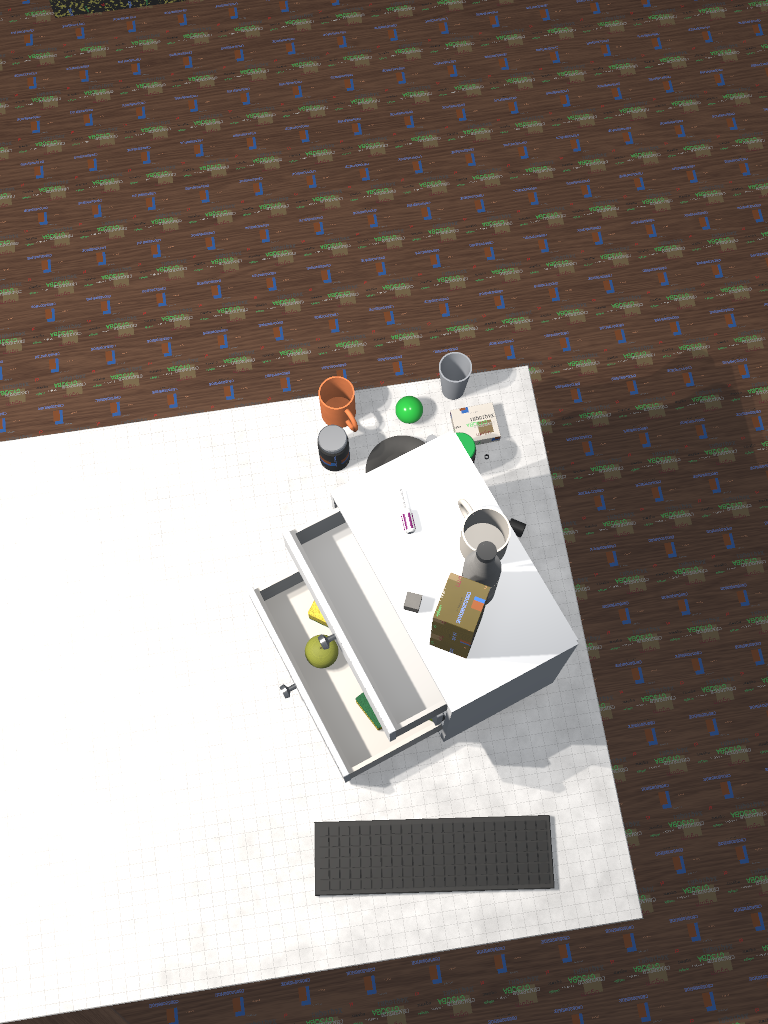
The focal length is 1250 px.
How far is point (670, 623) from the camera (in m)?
3.20
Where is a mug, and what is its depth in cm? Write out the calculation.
Location: (338, 402)
Edges: (334, 376), (339, 425)
Size in the image = sqrt((339 - 334)^2 + (425 - 376)^2) = 49 px
Real size ≈ 9.8 cm
Depth = focal length * real size / size in the image = 1250 * 9.8 / 49 = 250.0 cm
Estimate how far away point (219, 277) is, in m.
3.52
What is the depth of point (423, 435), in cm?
256.0
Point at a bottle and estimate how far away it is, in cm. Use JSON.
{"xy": [483, 567], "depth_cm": 191.1}
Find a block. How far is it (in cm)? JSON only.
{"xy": [412, 602], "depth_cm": 206.5}
